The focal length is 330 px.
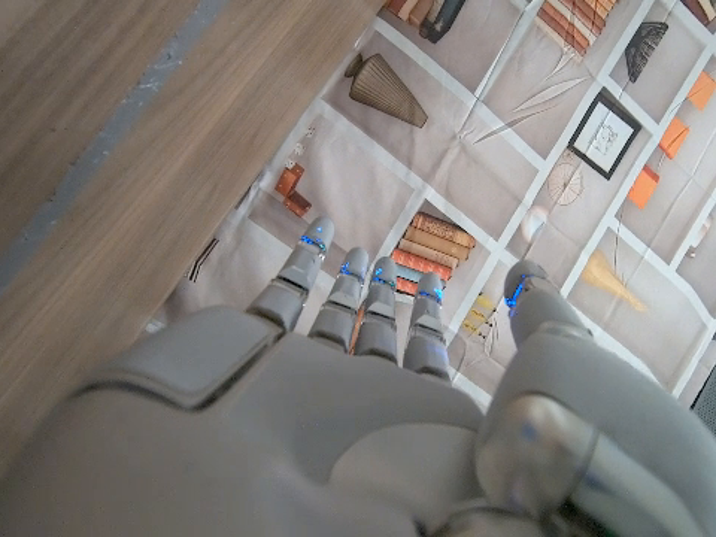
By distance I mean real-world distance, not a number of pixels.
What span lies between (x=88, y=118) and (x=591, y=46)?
66.8 centimetres

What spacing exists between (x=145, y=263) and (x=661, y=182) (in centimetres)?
77.5

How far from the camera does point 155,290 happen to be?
431 millimetres

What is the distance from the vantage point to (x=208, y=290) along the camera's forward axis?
495 millimetres

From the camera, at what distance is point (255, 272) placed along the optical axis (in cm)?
49.6

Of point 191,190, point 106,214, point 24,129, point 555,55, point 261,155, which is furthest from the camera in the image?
point 555,55

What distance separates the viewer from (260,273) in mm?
496

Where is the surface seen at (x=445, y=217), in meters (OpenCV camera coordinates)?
(0.139, -0.074, 0.510)

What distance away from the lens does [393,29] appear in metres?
0.504

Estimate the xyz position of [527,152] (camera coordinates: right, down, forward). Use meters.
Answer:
(0.276, -0.172, 0.513)

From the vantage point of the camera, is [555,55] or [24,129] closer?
[24,129]

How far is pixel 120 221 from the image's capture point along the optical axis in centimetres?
29.3

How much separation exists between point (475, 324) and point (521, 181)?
22.8 cm

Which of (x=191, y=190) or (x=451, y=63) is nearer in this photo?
(x=191, y=190)

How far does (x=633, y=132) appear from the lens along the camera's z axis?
520 millimetres

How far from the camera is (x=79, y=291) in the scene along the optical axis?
304 mm

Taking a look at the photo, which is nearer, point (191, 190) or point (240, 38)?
point (240, 38)

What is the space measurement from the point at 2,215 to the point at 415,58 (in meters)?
0.488

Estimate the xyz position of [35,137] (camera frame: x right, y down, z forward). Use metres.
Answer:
(-0.162, -0.061, 0.193)

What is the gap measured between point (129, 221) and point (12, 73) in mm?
147

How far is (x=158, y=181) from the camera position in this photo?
0.995ft

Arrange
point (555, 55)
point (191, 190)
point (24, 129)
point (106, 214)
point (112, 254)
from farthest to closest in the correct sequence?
point (555, 55) > point (191, 190) > point (112, 254) > point (106, 214) > point (24, 129)

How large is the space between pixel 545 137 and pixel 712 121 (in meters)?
0.328
